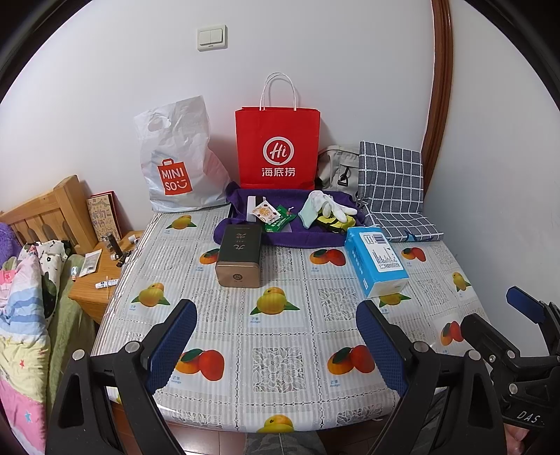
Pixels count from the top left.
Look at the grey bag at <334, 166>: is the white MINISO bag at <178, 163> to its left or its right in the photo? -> Left.
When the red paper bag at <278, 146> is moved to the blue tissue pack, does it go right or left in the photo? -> Right.
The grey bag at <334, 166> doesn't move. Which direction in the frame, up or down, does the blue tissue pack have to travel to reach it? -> Up.
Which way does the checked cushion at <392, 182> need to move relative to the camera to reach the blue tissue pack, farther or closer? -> Closer.
